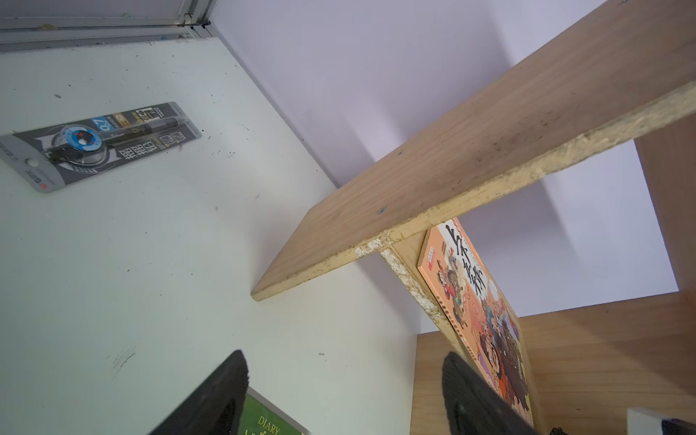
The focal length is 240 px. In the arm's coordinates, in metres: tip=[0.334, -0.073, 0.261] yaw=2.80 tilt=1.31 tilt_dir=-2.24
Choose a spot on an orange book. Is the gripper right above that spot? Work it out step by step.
Orange book: pixel (484, 320)
Going straight down, the gripper lands at: (137, 403)
Gap right in the picture ~ 0.271 m
Gap up in the picture ~ 0.083 m
Picture right, in the arm's axes = (cos(yaw), sin(yaw)) = (cos(2.80), sin(2.80)) = (-0.942, 0.335)
Picture up, in the arm's axes = (-sin(yaw), cos(yaw)) = (-0.335, -0.942)
Move = gap right * picture right + gap up * picture up = 0.271 * (-0.942, 0.335) + 0.083 * (-0.335, -0.942) = (-0.283, 0.013) m
Goal = tip + move = (0.334, -0.073) + (-0.283, 0.013) = (0.051, -0.060) m
Length of the move = sqrt((-0.283)**2 + 0.013**2) = 0.283 m
Lined up (within 0.02 m)? 0.283 >= 0.02, so no
